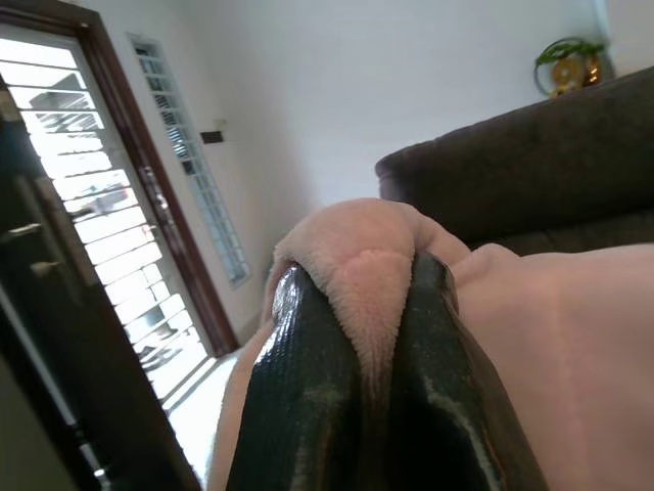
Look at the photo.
Seen from the camera, the surface at column 573, row 288 lies further off than the surface at column 380, row 296 by about 30 mm.
The surface at column 386, row 353 lies at roughly 62 mm from the camera.
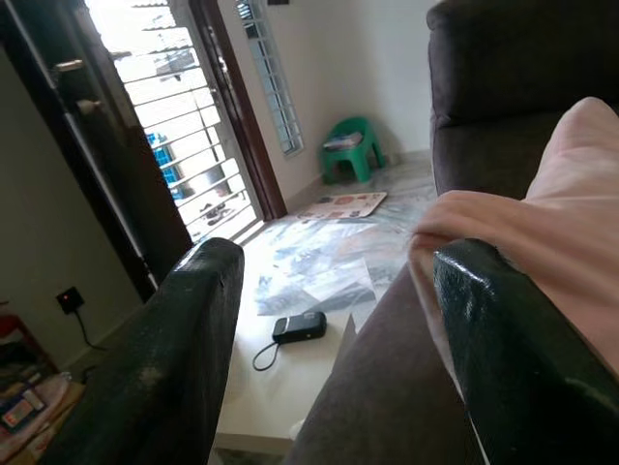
Seen from the camera, the surface at column 549, row 175 lies further off than the surface at column 465, row 387 by about 256 mm.
The surface at column 546, row 299 lies at roughly 70 mm from the camera.
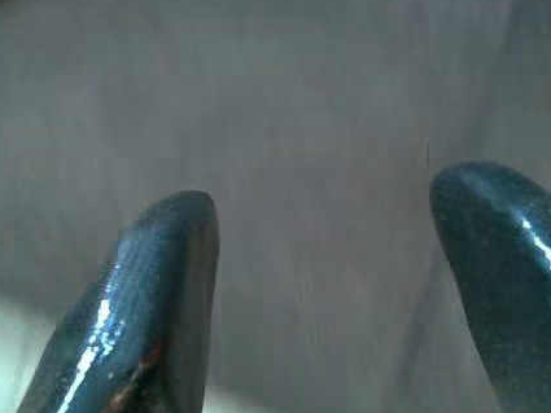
The surface at column 188, row 70 lies at roughly 380 mm from the camera.
